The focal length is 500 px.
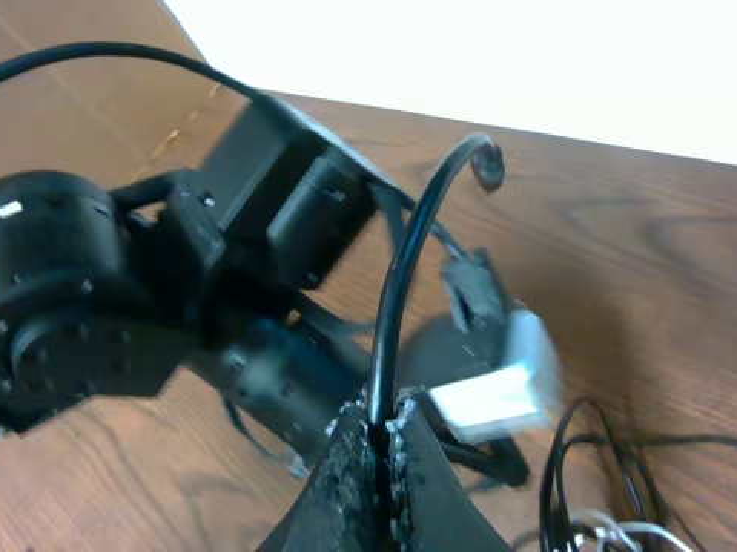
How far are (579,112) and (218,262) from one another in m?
0.515

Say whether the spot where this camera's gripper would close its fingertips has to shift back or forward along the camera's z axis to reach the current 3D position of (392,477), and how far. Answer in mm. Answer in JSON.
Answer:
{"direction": "back", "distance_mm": 21}

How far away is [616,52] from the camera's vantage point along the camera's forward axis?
18.99 inches

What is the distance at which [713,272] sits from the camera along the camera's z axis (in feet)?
1.524

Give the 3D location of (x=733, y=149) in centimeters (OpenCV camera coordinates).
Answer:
(37.0, -12.9, 49.8)

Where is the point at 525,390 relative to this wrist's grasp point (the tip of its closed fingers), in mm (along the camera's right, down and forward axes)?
(53, 4, 74)

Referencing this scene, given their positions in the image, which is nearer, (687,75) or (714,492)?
(714,492)

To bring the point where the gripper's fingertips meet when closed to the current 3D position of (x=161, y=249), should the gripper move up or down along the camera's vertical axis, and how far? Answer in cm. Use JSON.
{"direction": "up", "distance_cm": 4.6}

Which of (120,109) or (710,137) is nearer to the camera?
(710,137)

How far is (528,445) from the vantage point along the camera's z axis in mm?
446

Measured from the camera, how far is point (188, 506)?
538 mm

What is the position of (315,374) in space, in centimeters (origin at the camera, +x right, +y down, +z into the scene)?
(-2.3, 4.2, 21.4)

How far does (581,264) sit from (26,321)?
1.615ft

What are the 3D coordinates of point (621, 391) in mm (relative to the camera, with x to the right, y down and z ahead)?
(225, 103, 441)

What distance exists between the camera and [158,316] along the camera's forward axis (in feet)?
0.570

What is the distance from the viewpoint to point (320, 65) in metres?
0.760

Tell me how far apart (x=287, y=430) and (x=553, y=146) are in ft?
1.718

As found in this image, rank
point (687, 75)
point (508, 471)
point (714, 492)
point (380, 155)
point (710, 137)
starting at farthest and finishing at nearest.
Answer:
point (380, 155) > point (710, 137) > point (687, 75) > point (714, 492) > point (508, 471)

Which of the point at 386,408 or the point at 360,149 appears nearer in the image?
the point at 386,408

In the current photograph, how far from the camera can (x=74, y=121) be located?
836 mm

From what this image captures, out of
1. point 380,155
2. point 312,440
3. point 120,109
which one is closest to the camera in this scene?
point 312,440

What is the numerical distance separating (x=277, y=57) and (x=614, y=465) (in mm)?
741

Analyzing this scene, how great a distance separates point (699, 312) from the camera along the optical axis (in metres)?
0.451

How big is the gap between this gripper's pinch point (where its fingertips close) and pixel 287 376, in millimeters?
122

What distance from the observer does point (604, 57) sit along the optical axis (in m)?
0.493

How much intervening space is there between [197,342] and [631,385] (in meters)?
0.397

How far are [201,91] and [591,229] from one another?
0.772m
